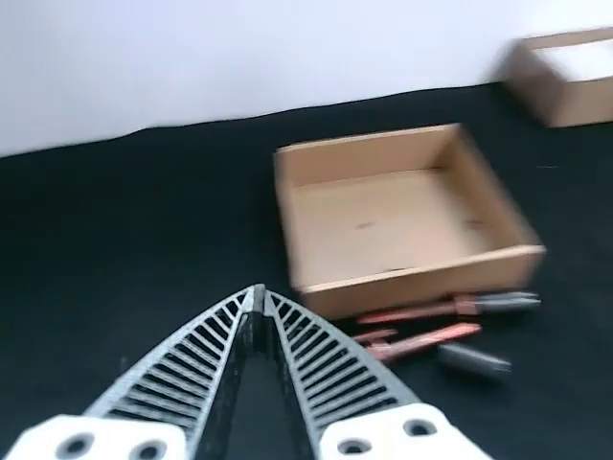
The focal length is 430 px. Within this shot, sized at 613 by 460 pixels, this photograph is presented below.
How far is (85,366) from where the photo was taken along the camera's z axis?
266mm

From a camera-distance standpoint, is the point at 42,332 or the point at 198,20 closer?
the point at 42,332

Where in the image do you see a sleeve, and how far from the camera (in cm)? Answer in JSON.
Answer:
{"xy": [475, 360], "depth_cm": 26.0}

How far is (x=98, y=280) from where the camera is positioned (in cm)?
31.3

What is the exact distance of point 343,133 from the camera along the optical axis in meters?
0.441

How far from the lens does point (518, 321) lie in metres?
0.286

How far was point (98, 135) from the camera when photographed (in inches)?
18.13

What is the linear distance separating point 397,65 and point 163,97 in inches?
9.97

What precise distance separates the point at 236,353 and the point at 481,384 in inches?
8.02

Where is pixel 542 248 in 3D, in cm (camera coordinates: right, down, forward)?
(18.5, 1.8, 32.9)

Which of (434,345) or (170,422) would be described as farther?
(434,345)

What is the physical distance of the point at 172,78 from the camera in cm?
44.0

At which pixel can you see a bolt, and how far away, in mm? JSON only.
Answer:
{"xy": [421, 341], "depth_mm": 270}

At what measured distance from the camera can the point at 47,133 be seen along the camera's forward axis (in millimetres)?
447

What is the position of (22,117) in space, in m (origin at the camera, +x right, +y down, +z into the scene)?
(-0.271, -0.106, 0.432)

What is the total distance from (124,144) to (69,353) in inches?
8.88

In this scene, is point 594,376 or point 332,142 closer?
point 594,376

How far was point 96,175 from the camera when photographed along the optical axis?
39.6 centimetres

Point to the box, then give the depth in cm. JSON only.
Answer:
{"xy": [330, 207], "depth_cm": 36.5}

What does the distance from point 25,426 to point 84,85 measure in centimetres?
31.7
